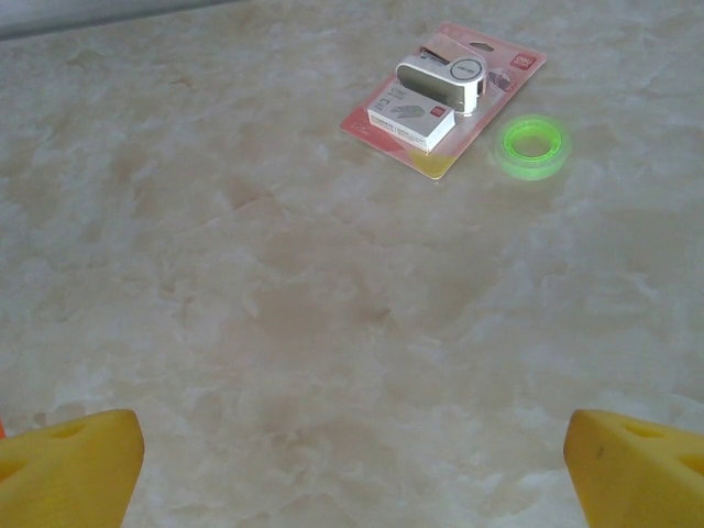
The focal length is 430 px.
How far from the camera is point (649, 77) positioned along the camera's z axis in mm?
297

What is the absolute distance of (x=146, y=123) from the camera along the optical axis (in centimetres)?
39.7

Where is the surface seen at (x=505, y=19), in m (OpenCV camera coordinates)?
(0.127, -0.206, 0.354)

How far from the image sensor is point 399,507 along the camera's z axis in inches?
8.45

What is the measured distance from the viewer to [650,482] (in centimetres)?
6.9

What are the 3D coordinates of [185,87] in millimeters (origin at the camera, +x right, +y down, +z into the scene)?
(-158, -172, 408)

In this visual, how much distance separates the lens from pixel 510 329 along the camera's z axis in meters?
0.242

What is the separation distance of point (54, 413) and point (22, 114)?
0.342 metres

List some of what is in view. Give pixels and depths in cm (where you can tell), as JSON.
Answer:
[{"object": "pink-red packet", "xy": [440, 98], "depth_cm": 31.4}, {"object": "green ring", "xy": [534, 144]}]

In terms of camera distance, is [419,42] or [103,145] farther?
[103,145]

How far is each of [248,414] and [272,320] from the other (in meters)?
0.058

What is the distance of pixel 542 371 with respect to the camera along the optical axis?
22.8 cm

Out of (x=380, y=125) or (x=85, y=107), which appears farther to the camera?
(x=85, y=107)

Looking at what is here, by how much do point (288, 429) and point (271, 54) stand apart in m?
0.333

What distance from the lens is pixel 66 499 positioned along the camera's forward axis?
0.071 metres

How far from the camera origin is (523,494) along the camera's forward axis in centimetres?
20.6

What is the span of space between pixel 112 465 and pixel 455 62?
31.0cm

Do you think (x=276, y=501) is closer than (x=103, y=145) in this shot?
Yes
